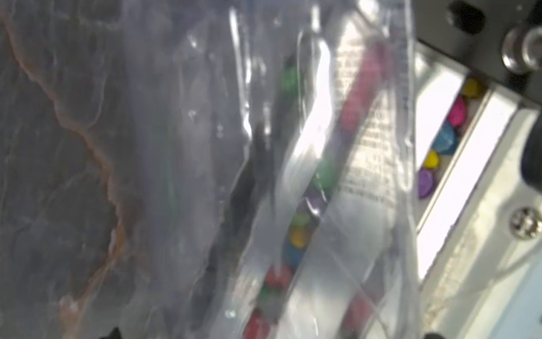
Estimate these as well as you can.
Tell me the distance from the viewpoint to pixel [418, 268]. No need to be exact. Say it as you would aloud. one hundred sixteen millimetres
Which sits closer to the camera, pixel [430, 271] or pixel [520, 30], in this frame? pixel [520, 30]
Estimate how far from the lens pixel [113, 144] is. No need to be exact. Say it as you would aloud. one hundred millimetres
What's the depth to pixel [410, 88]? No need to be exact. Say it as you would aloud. ninety-nine millimetres
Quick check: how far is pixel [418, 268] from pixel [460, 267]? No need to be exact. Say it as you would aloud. thirteen millimetres
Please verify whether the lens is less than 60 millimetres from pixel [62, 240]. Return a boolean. false
